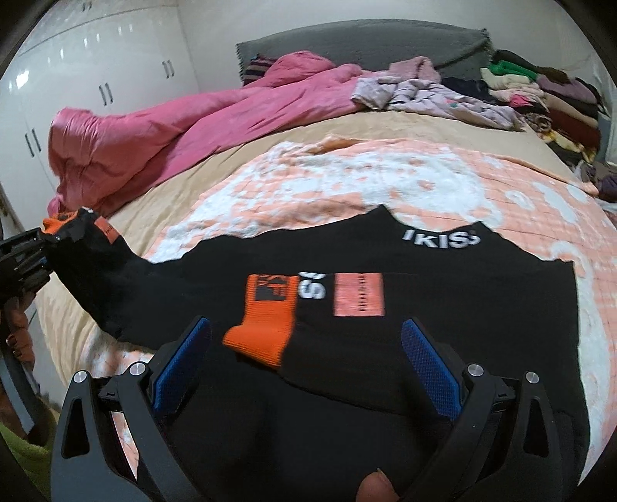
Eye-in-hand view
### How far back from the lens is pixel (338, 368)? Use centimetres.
15.2 centimetres

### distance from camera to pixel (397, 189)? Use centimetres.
31.7 centimetres

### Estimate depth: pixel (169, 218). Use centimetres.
40.6 centimetres

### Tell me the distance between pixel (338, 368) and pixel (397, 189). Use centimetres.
26.3 centimetres

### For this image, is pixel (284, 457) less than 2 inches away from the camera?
no

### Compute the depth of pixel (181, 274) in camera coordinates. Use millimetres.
265 millimetres

